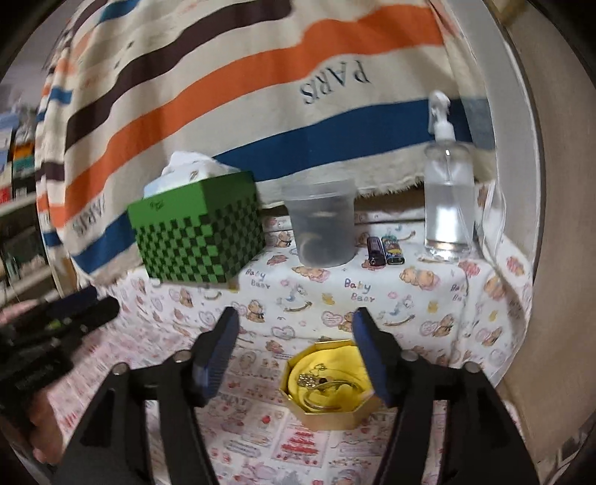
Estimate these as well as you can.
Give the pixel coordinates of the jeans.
no jeans in view

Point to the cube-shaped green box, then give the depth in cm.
(197, 235), 26 centimetres

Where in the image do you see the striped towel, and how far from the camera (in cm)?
(242, 82), 27 centimetres

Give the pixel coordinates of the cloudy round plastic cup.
(322, 224)

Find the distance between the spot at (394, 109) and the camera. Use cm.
23

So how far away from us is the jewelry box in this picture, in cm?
25

